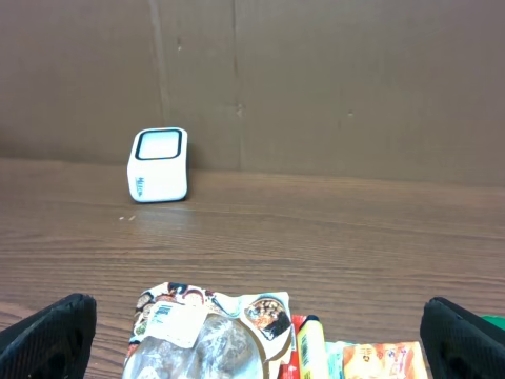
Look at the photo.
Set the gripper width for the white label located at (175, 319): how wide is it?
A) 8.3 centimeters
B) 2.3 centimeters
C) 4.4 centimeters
C)
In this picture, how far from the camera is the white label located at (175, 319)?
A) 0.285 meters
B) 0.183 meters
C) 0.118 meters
A)
